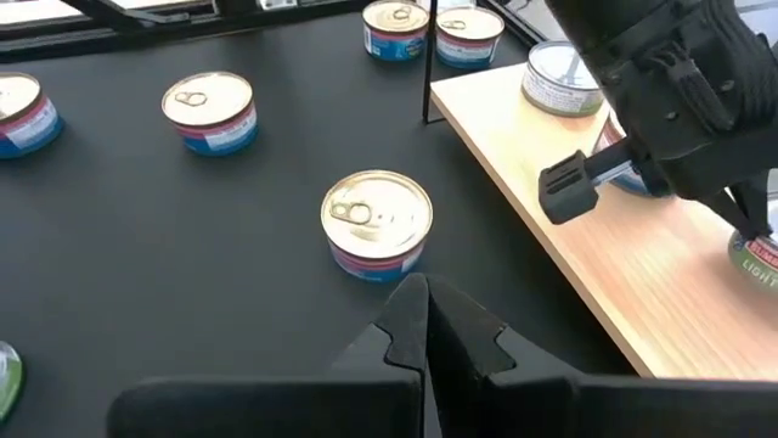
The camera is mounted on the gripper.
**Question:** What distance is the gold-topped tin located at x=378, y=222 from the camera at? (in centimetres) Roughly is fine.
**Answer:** approx. 30 cm

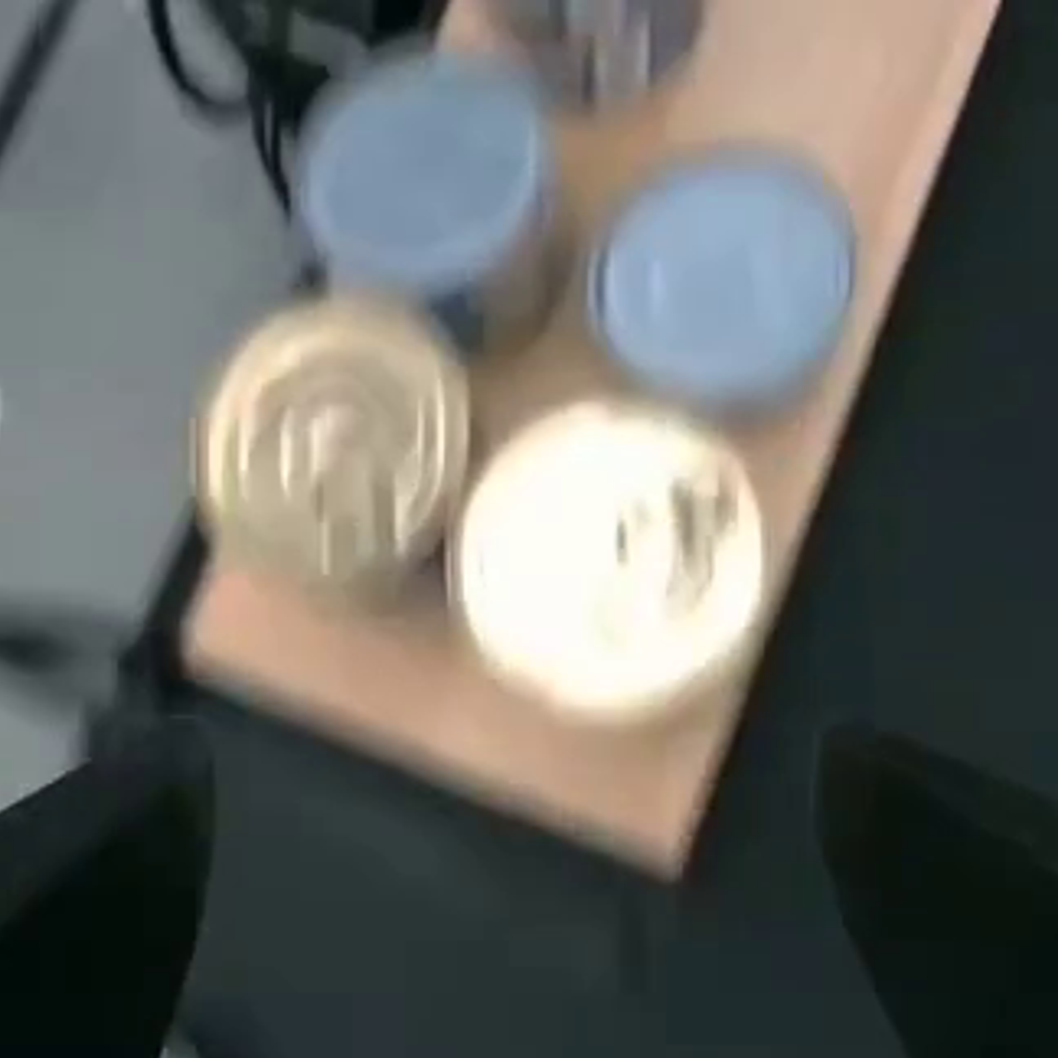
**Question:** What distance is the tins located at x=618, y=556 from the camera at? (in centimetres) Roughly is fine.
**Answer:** approx. 28 cm

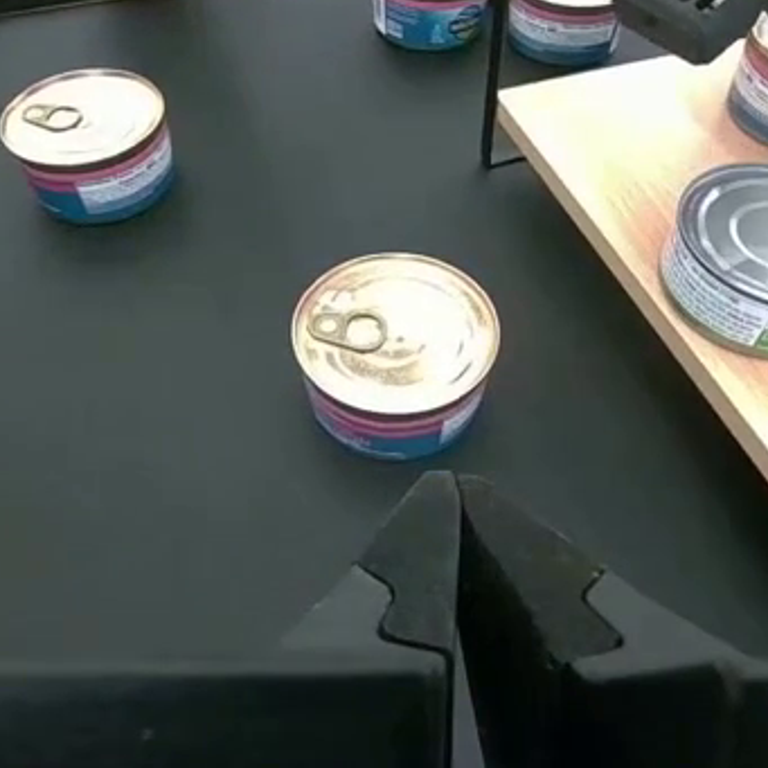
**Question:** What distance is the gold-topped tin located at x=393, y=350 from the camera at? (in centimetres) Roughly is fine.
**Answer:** approx. 30 cm

